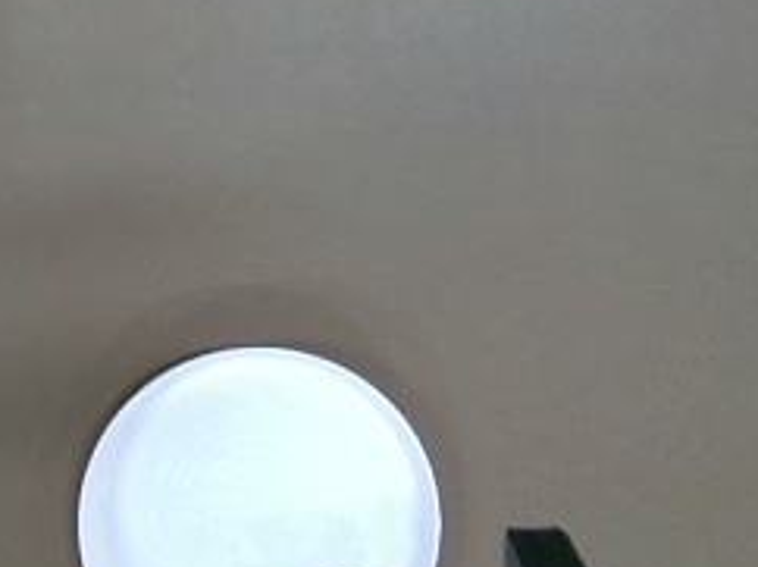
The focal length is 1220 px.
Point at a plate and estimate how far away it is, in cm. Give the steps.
Pixel: (258, 477)
Edges: (79, 526), (440, 526)
Span in pixels = 440 − 79 = 361 px
Physical span ≈ 18.4 cm
Depth = focal length × physical span ÷ span in pixels = 1220 × 18.4 ÷ 361 = 62.2 cm
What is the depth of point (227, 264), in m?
0.626
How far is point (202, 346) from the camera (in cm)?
62.8
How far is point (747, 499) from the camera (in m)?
0.629
